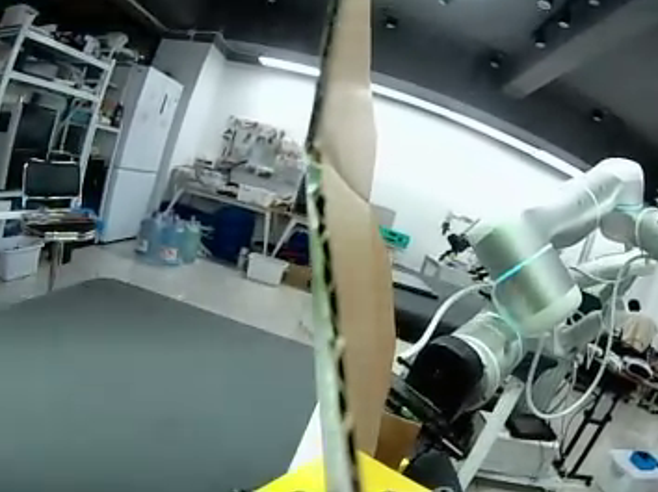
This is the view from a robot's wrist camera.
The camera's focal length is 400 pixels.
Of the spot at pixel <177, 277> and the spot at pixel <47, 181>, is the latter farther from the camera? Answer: no
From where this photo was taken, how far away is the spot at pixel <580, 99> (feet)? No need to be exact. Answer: 12 feet
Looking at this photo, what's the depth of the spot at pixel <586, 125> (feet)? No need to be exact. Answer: 14 feet
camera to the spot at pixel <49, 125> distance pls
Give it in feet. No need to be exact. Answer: 8 feet
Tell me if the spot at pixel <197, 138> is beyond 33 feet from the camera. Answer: no
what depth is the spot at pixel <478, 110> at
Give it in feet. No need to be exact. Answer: 14 feet
